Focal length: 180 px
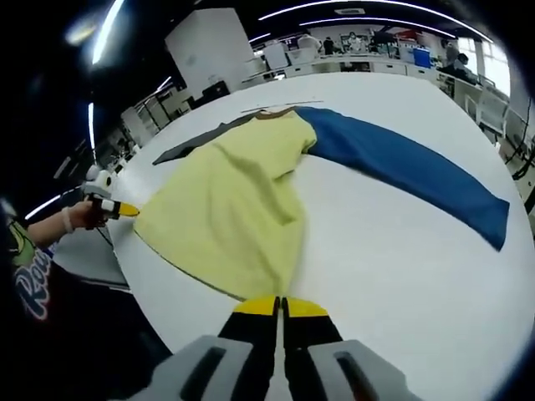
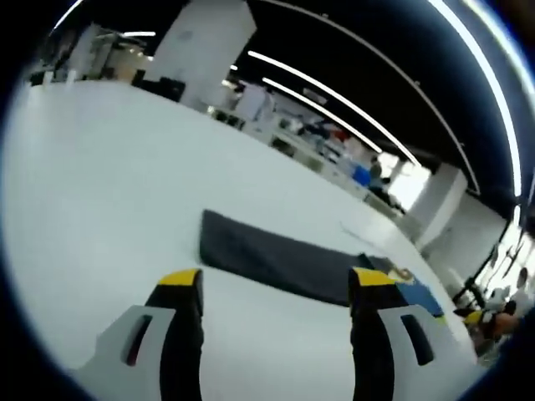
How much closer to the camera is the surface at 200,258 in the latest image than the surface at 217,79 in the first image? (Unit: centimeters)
192.7 cm

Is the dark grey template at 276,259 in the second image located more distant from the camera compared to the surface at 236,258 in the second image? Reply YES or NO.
YES

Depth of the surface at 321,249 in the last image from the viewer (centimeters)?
roughly 28.9 cm

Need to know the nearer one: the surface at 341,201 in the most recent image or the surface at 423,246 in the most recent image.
the surface at 341,201 in the most recent image

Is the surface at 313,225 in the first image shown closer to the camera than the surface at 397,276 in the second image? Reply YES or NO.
YES

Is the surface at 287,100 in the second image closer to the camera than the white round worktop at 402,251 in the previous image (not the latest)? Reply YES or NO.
NO

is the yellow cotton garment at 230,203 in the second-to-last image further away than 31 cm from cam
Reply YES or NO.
NO

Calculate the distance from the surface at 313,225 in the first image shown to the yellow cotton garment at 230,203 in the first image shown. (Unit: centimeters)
roughly 9.8 cm

